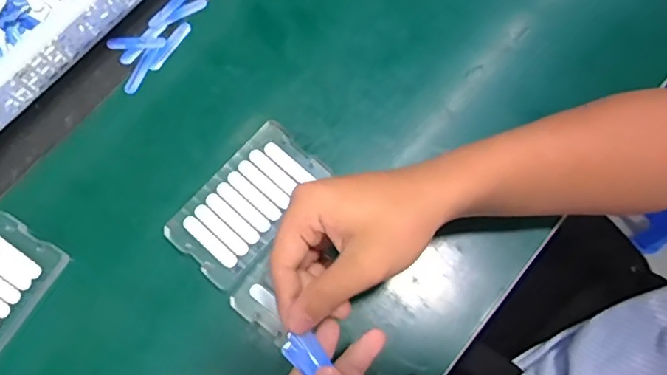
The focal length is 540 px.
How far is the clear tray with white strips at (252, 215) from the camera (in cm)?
41.8
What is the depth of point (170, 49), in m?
0.46
